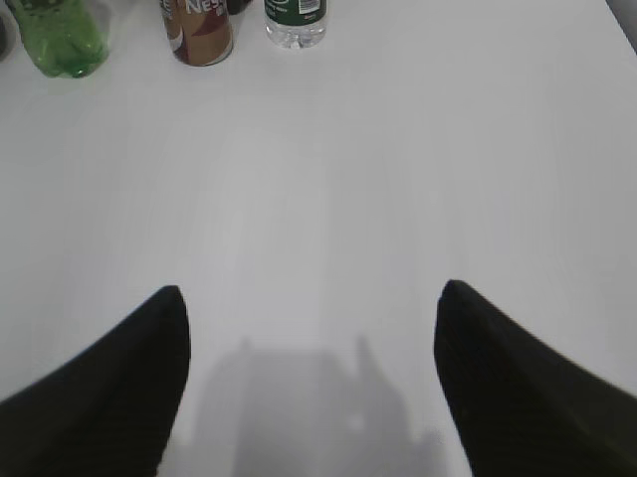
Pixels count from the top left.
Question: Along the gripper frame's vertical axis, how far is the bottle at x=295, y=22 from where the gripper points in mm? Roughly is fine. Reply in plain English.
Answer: Go 56 millimeters up.

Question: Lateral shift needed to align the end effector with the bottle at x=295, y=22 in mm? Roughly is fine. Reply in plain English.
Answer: 10 millimeters left, more or less.

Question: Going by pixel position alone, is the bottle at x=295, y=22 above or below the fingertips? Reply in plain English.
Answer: The bottle at x=295, y=22 appears above the fingertips in the shot.

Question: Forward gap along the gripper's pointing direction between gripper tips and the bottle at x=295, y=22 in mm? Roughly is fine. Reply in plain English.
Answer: Still 317 millimeters.

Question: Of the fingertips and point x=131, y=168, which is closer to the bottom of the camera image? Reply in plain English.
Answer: The fingertips are closer to the bottom edge than point x=131, y=168.

